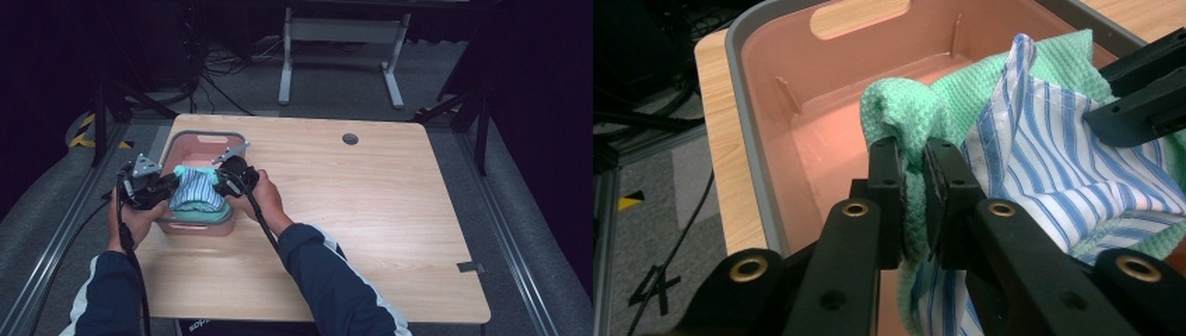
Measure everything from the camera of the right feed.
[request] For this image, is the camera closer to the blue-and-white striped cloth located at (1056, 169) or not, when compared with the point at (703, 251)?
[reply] yes
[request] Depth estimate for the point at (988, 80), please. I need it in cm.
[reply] roughly 12.2 centimetres
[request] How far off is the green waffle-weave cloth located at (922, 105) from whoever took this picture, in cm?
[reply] roughly 10.6 centimetres
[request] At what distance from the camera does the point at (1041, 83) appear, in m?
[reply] roughly 0.113 metres
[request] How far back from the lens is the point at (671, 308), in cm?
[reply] roughly 79.5 centimetres
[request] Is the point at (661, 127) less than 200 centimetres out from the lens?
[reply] yes
